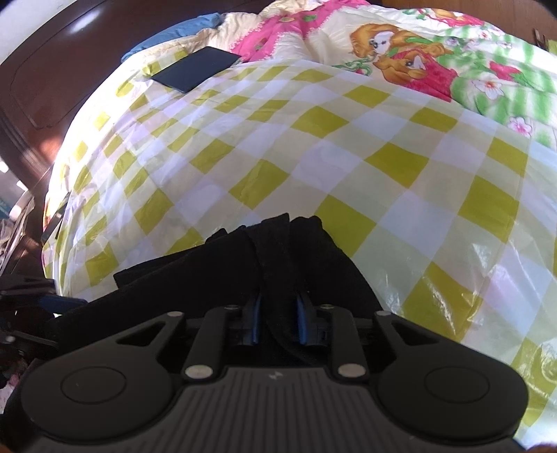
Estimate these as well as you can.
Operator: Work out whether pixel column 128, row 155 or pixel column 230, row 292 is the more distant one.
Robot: pixel column 128, row 155
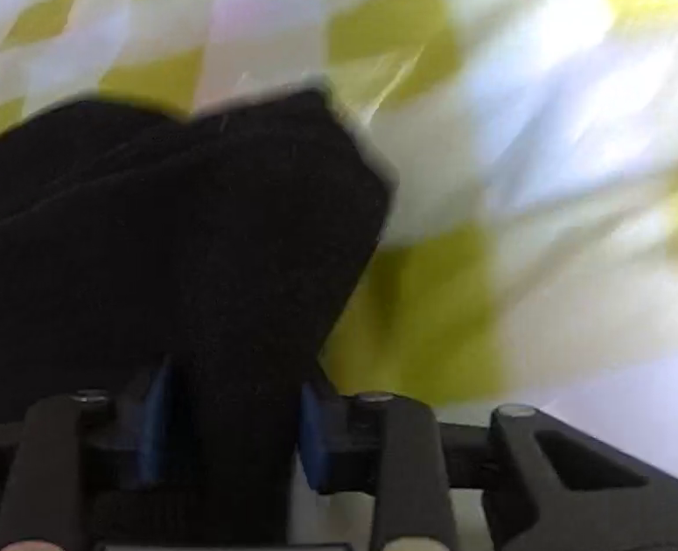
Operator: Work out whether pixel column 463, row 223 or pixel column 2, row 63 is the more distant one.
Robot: pixel column 2, row 63
